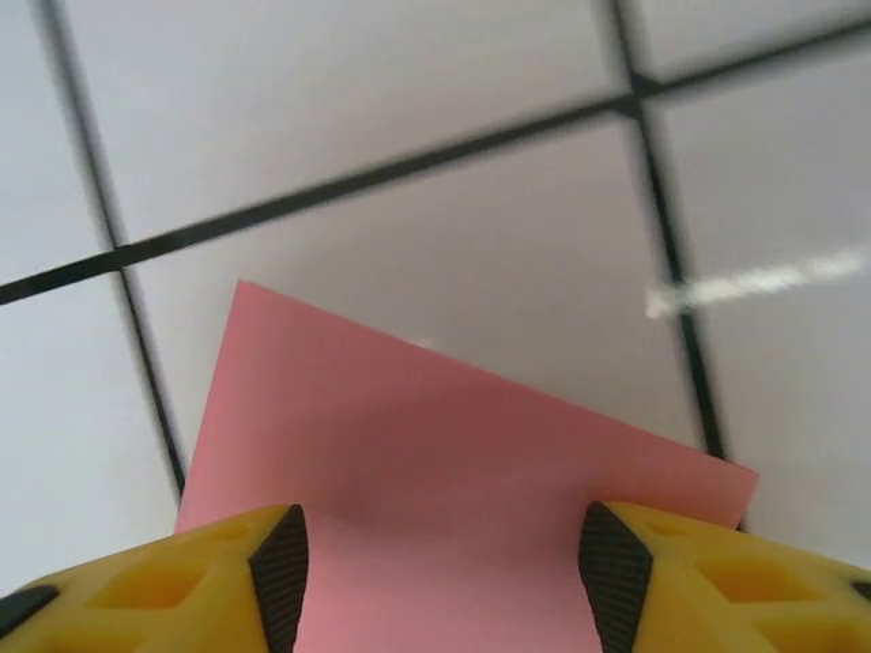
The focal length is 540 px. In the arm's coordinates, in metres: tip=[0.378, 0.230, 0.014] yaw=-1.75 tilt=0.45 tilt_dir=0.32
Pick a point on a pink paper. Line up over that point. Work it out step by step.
Pink paper: pixel (442, 479)
Going straight down, the gripper lands at: (451, 521)
Gap right in the image ≈ -0.001 m
Gap up in the image ≈ 0.007 m
Image right, in the arm's axes = (cos(yaw), sin(yaw)) = (cos(-1.75), sin(-1.75)) = (-0.178, -0.984)
Image up, in the arm's axes = (-sin(yaw), cos(yaw)) = (0.984, -0.178)
Move = gap right * image right + gap up * image up = -0.001 * (-0.178, -0.984) + 0.007 * (0.984, -0.178) = (0.007, 0.000) m
New position = tip + move = (0.378, 0.230) + (0.007, 0.000) = (0.385, 0.230) m
Distance to move = sqrt(0.007^2 + 0.000^2) = 0.007 m
Lined up to begin with (within 0.02 m)? 0.007 < 0.02, so yes
